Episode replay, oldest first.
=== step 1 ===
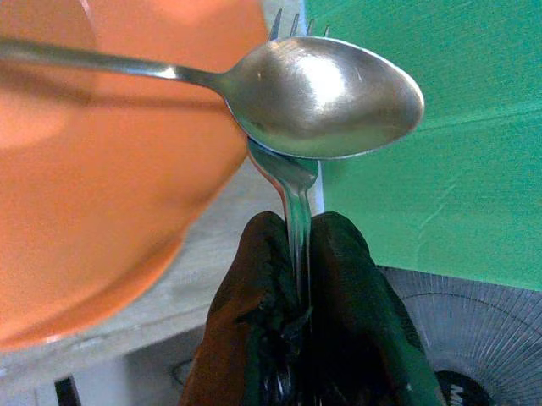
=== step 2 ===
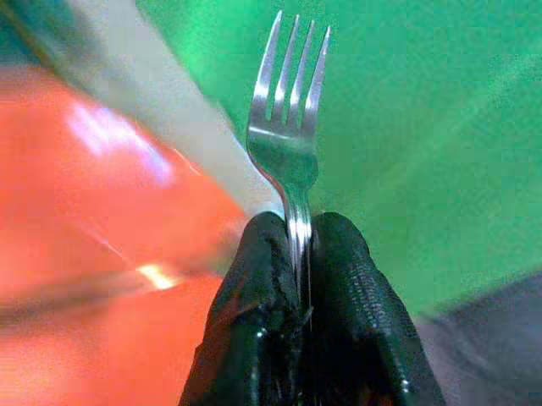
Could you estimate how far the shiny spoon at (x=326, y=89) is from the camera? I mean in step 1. 12.3 cm
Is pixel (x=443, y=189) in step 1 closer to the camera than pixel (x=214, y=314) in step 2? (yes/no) No
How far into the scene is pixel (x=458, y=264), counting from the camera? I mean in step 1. 16.1 cm
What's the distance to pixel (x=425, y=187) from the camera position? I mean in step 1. 16.4 cm
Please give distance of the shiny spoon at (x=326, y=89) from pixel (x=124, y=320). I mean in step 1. 12.2 cm
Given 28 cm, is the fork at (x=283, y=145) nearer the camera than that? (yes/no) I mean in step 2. Yes
